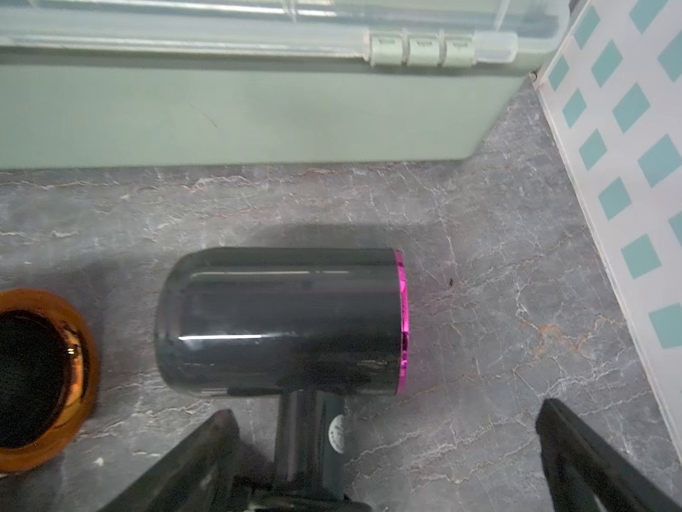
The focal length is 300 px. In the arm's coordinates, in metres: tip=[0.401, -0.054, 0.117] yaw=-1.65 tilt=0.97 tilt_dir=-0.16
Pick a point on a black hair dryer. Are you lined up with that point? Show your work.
Black hair dryer: at (280, 322)
Going straight down, the gripper lands at: (363, 436)
Error right in the image ≈ -0.046 m
Error up in the image ≈ 0.043 m
Image right, in the arm's axes = (cos(yaw), sin(yaw)) = (cos(-1.65), sin(-1.65)) = (-0.079, -0.997)
Image up, in the arm's axes = (-sin(yaw), cos(yaw)) = (0.997, -0.079)
Move = error right × image right + error up × image up = -0.046 × (-0.079, -0.997) + 0.043 × (0.997, -0.079) = (0.047, 0.042) m
New position = tip + move = (0.401, -0.054) + (0.047, 0.042) = (0.448, -0.012) m
Length of the move = √(0.047² + 0.042²) = 0.063 m
Lined up (within 0.02 m)? 0.063 ≥ 0.02, so no
